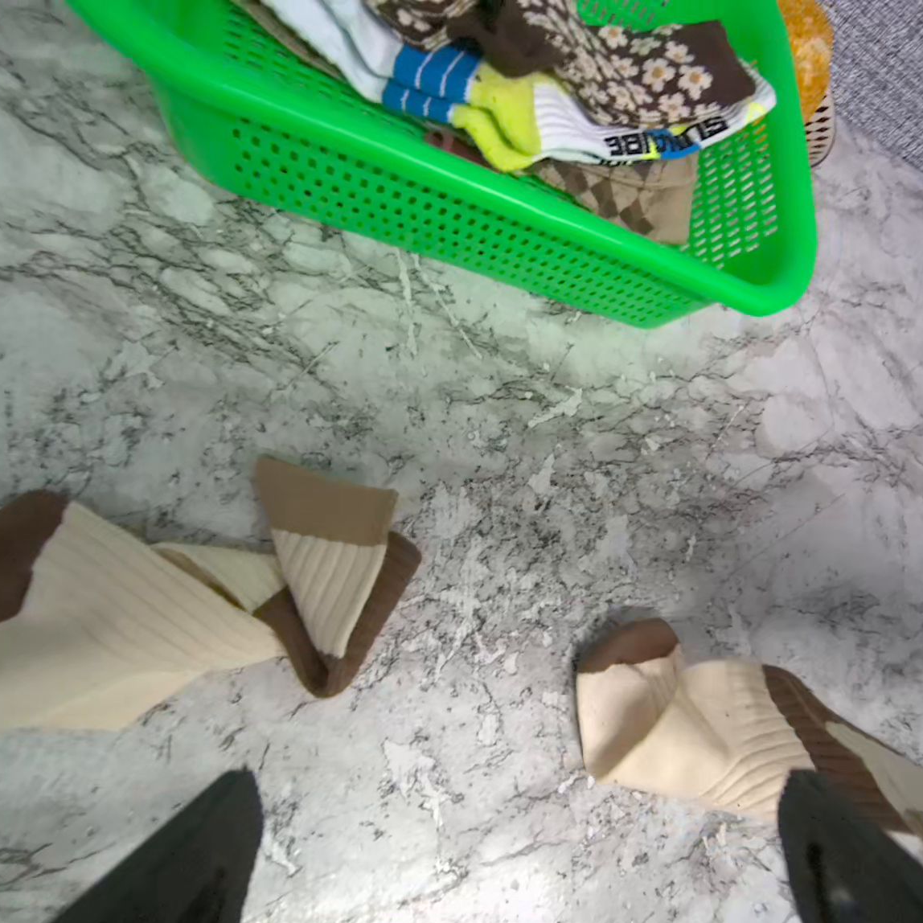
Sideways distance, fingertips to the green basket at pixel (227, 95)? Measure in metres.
Around 0.092 metres left.
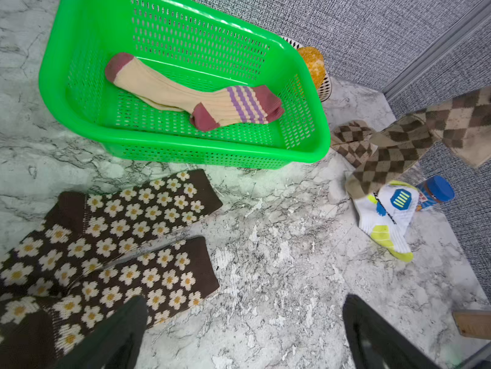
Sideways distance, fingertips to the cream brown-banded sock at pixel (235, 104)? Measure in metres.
Around 0.009 metres left.
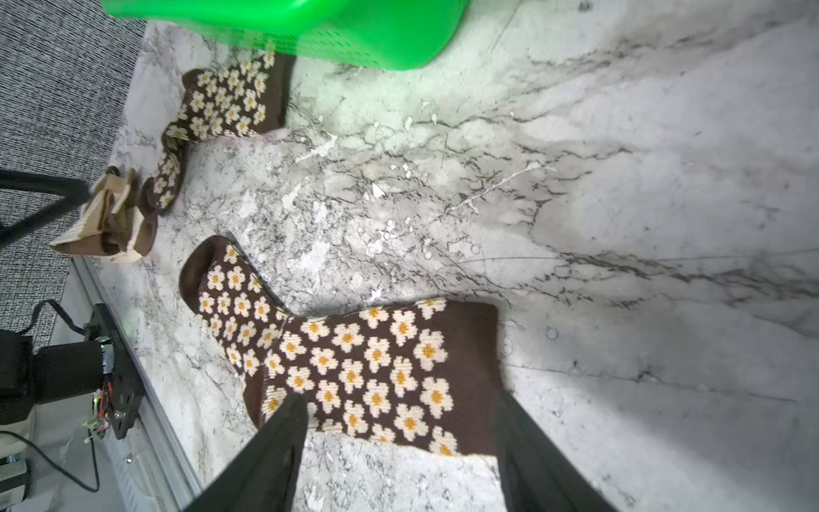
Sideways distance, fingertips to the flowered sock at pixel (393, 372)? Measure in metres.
Around 0.004 metres left.
